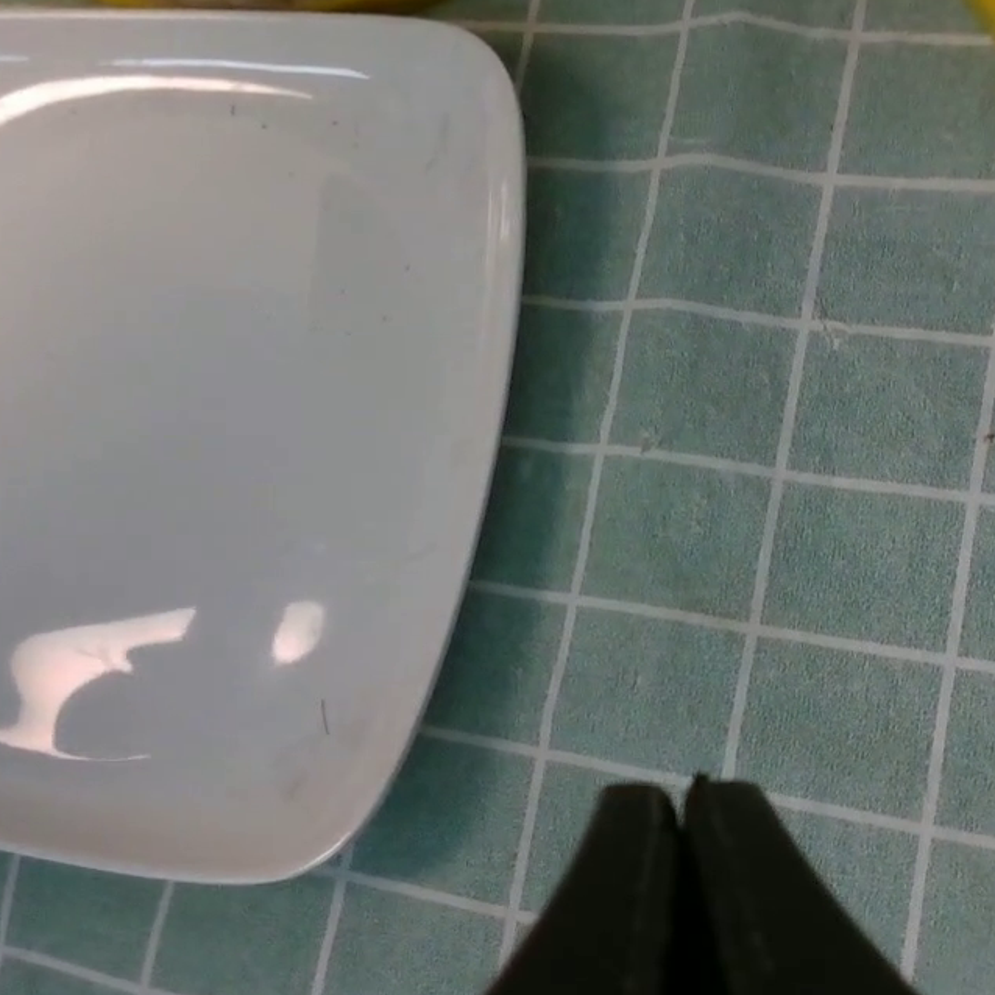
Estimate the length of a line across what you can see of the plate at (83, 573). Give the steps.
Actual span ≈ 23.7 cm
Opposite edges: (12, 848), (220, 14)
Span in pixels = sqrt((220 - 12)^2 + (848 - 14)^2) = 860 px
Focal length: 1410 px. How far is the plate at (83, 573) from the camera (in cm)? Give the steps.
Distance from the camera = focal length * actual span / span in pixels = 1410 * 23.7 / 860 = 38.9 cm
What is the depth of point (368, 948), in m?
0.359
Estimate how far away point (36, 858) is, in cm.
39.0
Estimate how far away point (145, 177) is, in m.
0.418
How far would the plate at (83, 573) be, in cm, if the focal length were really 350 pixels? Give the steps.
Distance from the camera = focal length * actual span / span in pixels = 350 * 23.7 / 860 = 9.6 cm
